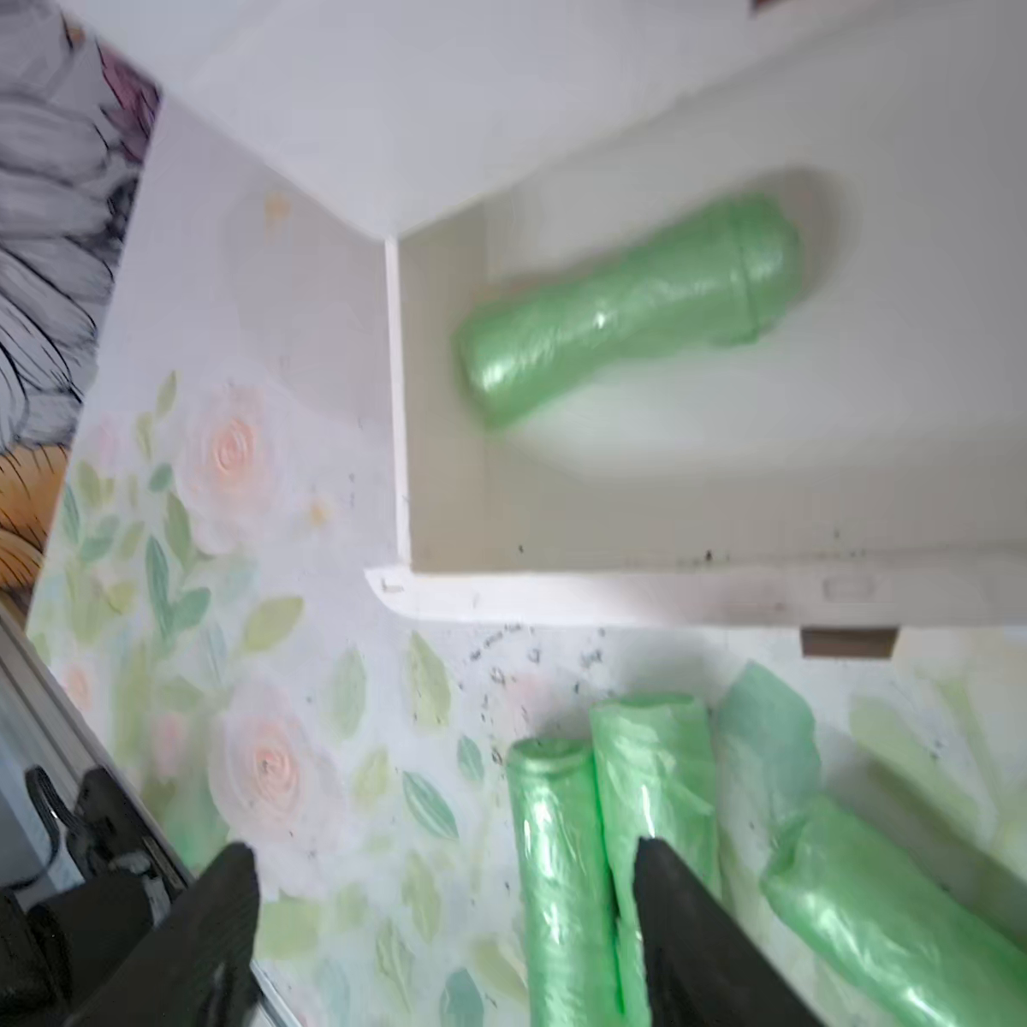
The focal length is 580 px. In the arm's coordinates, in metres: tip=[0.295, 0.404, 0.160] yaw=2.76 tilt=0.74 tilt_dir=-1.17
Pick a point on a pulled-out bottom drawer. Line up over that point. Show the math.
Pulled-out bottom drawer: pixel (613, 591)
Going straight down, the gripper lands at: (632, 711)
Gap right in the image ≈ 0.007 m (as if seen from straight overhead; perspective puts the point's pixel left of the landing spot)
Gap up in the image ≈ 0.039 m
Image right, in the arm's axes = (cos(yaw), sin(yaw)) = (cos(2.76), sin(2.76)) = (-0.928, 0.372)
Image up, in the arm's axes = (-sin(yaw), cos(yaw)) = (-0.372, -0.928)
Move = gap right × image right + gap up × image up = 0.007 × (-0.928, 0.372) + 0.039 × (-0.372, -0.928) = (-0.021, -0.034) m
Target = tip + move = (0.295, 0.404) + (-0.021, -0.034) = (0.274, 0.370) m
Distance to move = √((-0.021)² + (-0.034)²) = 0.040 m
Already lined up (within 0.02 m)? 0.040 ≥ 0.02, so no
